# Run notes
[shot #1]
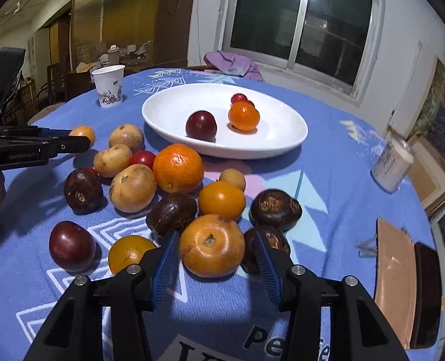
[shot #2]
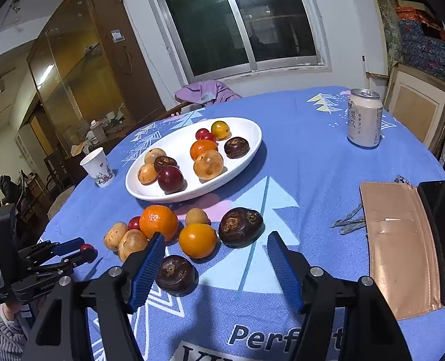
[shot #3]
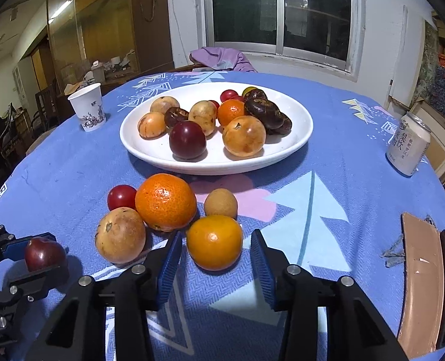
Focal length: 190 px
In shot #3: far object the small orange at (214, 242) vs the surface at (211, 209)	the surface at (211, 209)
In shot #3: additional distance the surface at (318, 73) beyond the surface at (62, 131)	71.2 centimetres
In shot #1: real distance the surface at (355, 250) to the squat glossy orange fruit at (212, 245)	15.6 centimetres
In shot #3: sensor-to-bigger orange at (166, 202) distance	12.2 centimetres
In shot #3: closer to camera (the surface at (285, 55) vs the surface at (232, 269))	the surface at (232, 269)
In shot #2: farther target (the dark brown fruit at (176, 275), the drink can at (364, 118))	the drink can
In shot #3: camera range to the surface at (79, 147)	25.3 centimetres
